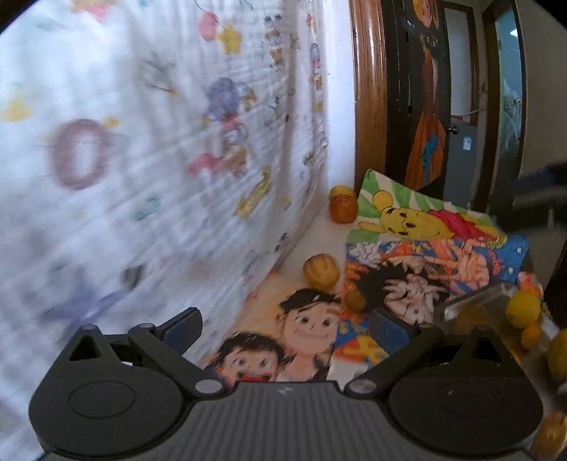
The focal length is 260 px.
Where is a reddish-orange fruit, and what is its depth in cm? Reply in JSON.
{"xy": [342, 209], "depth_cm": 53.4}
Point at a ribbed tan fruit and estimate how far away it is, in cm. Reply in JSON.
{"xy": [321, 272], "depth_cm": 35.1}
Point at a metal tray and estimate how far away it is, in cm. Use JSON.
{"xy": [469, 300], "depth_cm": 30.9}
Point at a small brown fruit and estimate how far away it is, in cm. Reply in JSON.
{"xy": [355, 300], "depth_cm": 33.1}
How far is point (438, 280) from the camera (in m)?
0.372
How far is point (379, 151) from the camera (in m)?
0.570
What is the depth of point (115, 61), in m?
0.088
